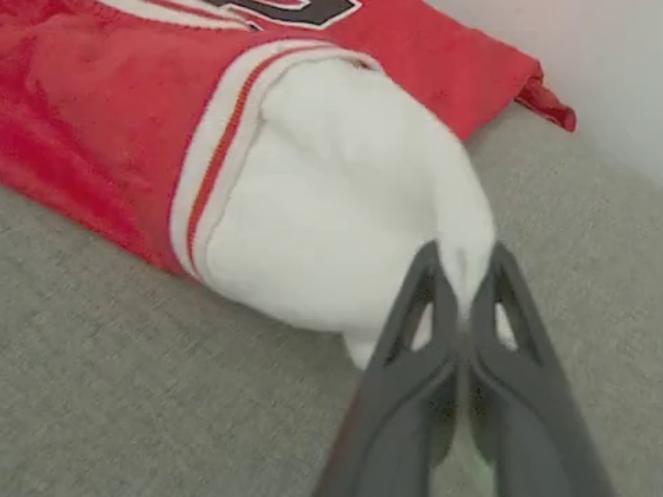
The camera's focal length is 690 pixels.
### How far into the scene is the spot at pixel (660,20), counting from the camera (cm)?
33.5 centimetres.

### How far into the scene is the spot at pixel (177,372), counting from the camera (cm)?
21.6 centimetres.

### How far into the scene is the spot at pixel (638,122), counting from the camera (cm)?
38.3 centimetres.

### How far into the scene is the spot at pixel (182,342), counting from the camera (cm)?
22.3 centimetres.

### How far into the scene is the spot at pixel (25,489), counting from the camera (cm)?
19.2 centimetres.

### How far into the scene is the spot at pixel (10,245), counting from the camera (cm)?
23.4 centimetres.

